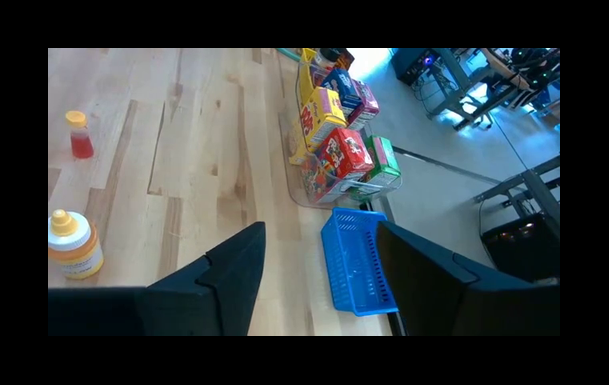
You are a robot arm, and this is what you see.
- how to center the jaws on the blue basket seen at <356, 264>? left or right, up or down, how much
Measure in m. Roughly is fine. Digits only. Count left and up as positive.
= -0.08, -0.21
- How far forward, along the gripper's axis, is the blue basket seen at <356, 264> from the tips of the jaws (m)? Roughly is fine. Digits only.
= 0.27
